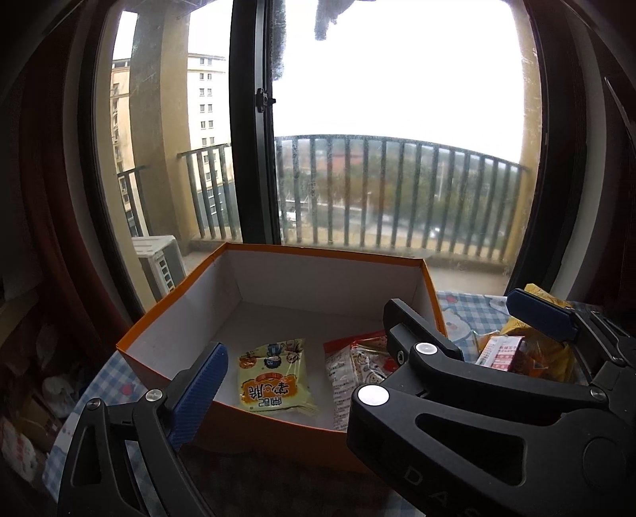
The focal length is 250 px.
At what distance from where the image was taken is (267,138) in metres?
0.503

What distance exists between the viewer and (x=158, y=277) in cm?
123.3

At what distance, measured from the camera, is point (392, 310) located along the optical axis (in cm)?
10.6

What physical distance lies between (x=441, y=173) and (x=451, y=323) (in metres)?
0.361

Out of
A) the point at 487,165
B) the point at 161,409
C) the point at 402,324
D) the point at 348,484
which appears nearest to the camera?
the point at 161,409

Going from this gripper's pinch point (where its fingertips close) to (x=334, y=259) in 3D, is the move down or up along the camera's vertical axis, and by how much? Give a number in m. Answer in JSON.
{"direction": "up", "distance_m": 0.058}

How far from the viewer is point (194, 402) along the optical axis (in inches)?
2.98

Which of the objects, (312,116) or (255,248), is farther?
(312,116)

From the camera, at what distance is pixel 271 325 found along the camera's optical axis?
1.172 feet

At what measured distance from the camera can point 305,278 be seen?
34.6 cm

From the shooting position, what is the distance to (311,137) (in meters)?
0.508

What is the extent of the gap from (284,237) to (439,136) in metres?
0.485

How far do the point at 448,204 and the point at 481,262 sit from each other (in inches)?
8.05

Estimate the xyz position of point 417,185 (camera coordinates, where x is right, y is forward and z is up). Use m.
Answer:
(0.230, 0.527, 0.220)

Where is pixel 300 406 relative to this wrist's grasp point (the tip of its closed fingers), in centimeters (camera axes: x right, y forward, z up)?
(-2.0, 8.9, -9.4)

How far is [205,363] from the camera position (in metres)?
0.091

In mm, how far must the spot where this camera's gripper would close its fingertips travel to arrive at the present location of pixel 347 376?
114

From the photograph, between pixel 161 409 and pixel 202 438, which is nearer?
pixel 161 409

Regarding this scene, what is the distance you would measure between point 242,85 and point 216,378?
563 millimetres

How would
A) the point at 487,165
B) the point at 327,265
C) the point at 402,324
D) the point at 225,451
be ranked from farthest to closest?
1. the point at 487,165
2. the point at 327,265
3. the point at 225,451
4. the point at 402,324

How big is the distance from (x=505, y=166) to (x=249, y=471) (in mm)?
752

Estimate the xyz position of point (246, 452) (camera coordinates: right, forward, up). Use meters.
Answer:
(-0.076, 0.195, -0.178)

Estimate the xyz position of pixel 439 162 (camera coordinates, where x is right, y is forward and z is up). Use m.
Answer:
(0.279, 0.482, 0.270)

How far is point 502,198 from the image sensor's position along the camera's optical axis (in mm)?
479

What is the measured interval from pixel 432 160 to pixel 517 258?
381 millimetres

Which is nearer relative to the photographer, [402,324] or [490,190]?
[402,324]

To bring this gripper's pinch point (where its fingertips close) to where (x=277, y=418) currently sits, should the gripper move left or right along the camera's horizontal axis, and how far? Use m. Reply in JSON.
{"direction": "left", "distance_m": 0.043}
